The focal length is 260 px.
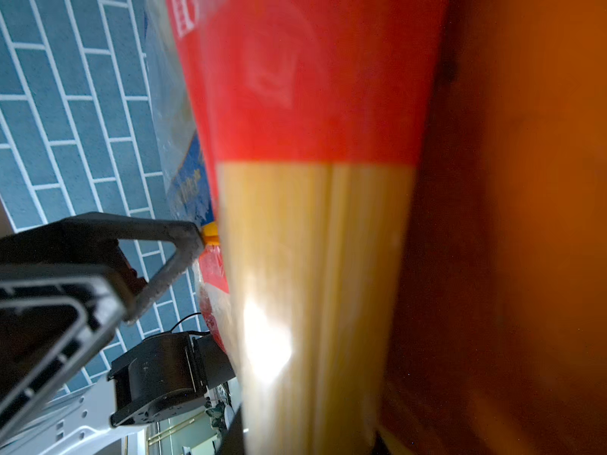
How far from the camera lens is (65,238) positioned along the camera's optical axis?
0.117 meters

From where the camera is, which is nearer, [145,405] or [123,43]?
[145,405]

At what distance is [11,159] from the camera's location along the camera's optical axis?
1.298 feet

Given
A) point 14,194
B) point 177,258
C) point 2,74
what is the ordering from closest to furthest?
1. point 177,258
2. point 2,74
3. point 14,194

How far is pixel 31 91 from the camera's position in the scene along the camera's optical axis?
388 mm

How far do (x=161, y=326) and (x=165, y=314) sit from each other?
0.102 feet

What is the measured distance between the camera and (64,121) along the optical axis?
41.7 centimetres

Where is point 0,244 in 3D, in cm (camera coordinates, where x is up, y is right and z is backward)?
(-0.6, -12.2, -10.0)

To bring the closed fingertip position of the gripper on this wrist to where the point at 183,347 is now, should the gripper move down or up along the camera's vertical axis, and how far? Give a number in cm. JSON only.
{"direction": "down", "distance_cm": 8.3}

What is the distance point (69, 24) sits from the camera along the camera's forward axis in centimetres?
39.1

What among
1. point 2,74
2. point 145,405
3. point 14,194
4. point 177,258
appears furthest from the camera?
point 14,194

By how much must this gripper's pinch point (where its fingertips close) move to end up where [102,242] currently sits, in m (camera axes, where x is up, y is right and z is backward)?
(0.047, -0.092, -0.026)

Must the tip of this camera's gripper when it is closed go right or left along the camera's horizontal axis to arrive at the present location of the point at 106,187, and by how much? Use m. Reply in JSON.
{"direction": "left", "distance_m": 0.363}

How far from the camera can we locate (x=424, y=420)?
0.227 ft

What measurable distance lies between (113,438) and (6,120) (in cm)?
45.5

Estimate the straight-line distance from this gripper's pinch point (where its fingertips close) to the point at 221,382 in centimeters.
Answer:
25.5

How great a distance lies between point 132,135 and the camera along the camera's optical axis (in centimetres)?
47.0

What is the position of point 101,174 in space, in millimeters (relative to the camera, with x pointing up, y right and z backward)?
(89, -368, -461)

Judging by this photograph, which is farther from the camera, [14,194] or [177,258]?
[14,194]

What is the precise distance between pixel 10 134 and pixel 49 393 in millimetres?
521

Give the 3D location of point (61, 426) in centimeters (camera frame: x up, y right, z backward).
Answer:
(-19.0, -24.7, -24.8)

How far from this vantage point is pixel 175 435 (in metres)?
0.081

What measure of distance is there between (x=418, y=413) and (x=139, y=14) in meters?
0.602

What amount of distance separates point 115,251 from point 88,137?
0.441 metres

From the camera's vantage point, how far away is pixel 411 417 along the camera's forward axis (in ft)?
0.244

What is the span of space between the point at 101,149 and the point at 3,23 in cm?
17.5

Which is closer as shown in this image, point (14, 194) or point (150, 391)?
point (150, 391)
